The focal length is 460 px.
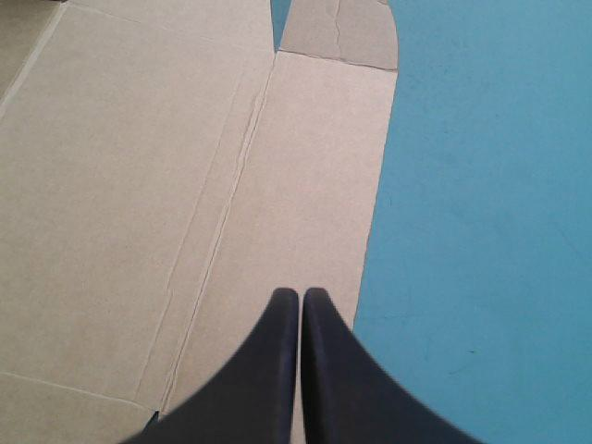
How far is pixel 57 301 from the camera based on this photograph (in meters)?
0.285

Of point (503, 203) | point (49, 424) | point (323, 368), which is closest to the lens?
point (323, 368)

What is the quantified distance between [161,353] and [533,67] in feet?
1.146

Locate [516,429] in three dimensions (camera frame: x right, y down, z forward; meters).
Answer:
(0.125, 0.130, 0.261)

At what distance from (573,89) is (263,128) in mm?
246

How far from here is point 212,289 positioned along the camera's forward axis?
0.951 feet

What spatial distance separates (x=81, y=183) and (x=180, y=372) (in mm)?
147

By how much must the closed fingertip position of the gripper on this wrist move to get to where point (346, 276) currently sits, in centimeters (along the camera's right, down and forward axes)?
(3.2, 1.7, 17.3)

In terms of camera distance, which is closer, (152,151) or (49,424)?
(49,424)

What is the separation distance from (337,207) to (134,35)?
221 mm

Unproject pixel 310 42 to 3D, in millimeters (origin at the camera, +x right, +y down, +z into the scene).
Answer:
(13, -130, 377)

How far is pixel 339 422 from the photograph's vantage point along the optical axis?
0.211 ft

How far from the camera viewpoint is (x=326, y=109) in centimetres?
35.0

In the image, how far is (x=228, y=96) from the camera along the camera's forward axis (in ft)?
1.160

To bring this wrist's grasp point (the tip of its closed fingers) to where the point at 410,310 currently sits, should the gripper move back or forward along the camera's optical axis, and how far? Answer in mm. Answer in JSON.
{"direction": "forward", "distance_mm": 165}

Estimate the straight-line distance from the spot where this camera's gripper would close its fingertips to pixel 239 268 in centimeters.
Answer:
17.8

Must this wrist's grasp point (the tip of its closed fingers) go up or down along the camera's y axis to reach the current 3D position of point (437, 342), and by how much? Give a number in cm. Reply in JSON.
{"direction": "down", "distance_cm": 5.4}

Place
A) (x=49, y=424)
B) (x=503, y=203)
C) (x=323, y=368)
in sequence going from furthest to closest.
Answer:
1. (x=503, y=203)
2. (x=49, y=424)
3. (x=323, y=368)

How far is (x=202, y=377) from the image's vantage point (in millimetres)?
268

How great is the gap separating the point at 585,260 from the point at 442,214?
9.5 centimetres

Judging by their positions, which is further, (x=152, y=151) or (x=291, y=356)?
(x=152, y=151)

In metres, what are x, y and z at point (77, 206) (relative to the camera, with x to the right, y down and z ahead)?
(-0.147, 0.004, 0.312)

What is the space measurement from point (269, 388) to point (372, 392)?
0.65 inches

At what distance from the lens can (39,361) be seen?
27.0cm

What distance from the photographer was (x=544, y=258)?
0.996 ft

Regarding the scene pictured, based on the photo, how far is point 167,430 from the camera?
2.40 inches
